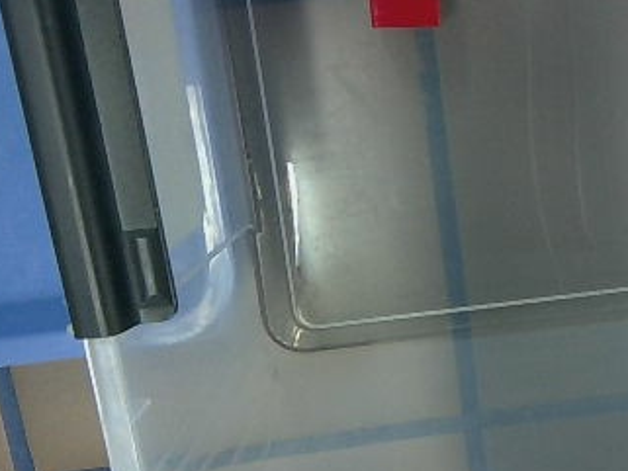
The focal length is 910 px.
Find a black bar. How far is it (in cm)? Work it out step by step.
Position in the image: (59, 42)
Edges: (8, 46), (121, 22)
Apparent size = √((121 - 8)² + (46 - 22)²) = 116 px
Real size ≈ 3.2 cm
Depth = focal length · real size / apparent size = 910 · 3.2 / 116 = 25.1 cm
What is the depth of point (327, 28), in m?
0.436
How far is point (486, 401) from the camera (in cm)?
48.0
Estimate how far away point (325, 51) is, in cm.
43.8
